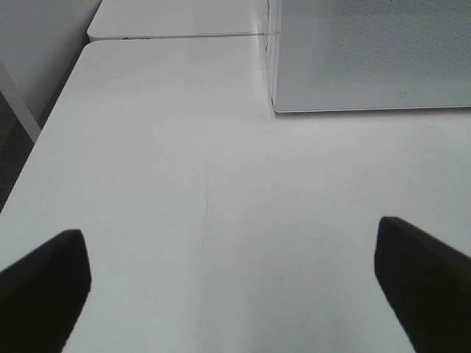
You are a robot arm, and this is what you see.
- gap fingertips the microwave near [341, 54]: 39.3 cm
